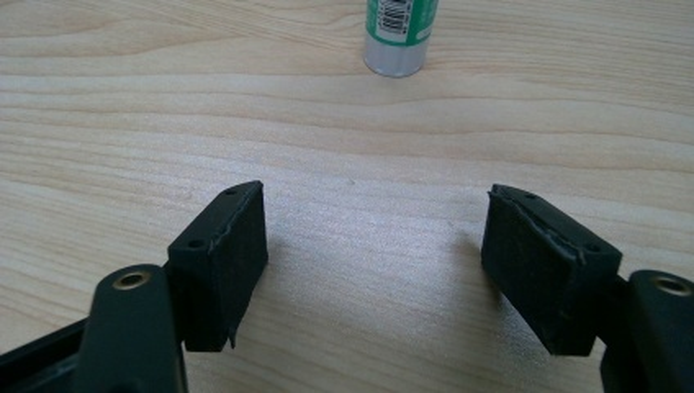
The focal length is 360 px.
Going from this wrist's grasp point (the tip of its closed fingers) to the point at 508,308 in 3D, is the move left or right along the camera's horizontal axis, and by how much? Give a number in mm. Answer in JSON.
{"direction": "right", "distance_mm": 36}

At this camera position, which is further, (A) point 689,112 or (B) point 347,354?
(A) point 689,112

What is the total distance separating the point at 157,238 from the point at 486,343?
0.326 feet

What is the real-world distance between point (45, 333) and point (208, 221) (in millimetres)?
66

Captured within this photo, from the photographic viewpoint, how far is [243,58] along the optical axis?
0.478 feet

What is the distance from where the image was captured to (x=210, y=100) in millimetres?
134

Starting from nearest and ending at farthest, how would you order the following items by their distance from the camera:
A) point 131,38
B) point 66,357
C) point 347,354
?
point 66,357
point 347,354
point 131,38

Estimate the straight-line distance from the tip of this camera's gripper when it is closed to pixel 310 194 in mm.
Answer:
22

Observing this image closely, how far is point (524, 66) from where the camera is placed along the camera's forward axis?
144mm

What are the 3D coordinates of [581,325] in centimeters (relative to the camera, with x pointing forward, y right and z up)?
(6.6, 4.4, -2.4)

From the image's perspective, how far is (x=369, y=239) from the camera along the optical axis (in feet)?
0.354

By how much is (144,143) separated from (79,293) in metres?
0.053

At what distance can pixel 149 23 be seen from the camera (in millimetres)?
156

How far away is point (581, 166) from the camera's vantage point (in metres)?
0.121

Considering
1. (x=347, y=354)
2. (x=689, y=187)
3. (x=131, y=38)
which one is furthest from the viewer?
(x=131, y=38)

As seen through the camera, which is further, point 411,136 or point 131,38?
point 131,38

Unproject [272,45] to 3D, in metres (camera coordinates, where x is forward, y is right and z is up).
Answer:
(0.149, -0.031, 0.064)

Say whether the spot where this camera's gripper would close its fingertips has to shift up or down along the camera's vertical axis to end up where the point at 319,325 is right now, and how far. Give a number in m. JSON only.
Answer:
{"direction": "down", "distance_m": 0.028}

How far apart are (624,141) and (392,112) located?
8.4cm

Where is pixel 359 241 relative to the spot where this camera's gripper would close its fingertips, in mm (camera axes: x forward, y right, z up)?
(-5, -5, -7)

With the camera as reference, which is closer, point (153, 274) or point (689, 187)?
point (153, 274)

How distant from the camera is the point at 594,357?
0.268ft

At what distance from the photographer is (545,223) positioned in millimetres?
72

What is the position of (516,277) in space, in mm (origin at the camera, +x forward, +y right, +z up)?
(79, 38, -18)

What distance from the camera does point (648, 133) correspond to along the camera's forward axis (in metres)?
0.128

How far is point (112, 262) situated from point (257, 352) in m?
0.052

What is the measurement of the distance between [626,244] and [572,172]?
0.090 ft
